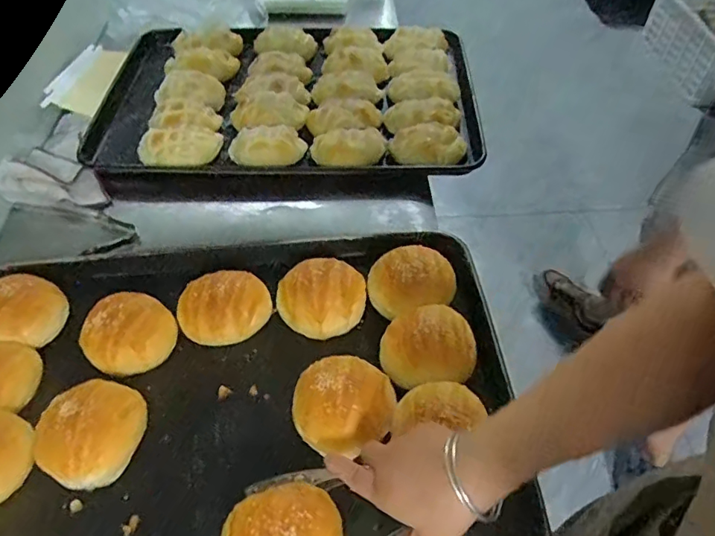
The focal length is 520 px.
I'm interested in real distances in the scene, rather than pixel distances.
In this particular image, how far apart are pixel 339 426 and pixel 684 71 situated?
7.291 ft

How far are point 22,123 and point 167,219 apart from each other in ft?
1.01

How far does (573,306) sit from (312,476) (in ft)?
3.91

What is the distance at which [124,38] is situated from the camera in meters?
0.95

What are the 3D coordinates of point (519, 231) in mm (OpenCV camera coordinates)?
(547, -122, 1770)

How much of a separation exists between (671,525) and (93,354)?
514 mm

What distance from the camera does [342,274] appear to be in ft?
1.87

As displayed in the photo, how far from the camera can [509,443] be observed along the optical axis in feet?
1.19

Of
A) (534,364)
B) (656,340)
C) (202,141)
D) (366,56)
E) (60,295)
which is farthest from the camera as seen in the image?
(534,364)

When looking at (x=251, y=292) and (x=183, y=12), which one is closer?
(x=251, y=292)

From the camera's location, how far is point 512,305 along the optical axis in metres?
1.68

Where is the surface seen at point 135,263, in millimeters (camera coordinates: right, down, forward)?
(-259, -5, 612)

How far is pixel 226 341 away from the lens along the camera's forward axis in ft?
1.80

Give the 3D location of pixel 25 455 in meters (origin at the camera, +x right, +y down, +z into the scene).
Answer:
(-0.305, 0.172, 0.482)

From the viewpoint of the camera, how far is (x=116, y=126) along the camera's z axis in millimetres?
793

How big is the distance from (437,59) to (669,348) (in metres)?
0.66

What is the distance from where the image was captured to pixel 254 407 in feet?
1.75

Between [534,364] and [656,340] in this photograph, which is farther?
[534,364]

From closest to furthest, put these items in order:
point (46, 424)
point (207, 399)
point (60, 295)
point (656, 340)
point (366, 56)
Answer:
point (656, 340) → point (46, 424) → point (207, 399) → point (60, 295) → point (366, 56)

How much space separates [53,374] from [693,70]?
7.699 feet

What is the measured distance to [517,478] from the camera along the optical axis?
1.174 ft

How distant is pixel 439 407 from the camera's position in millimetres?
471
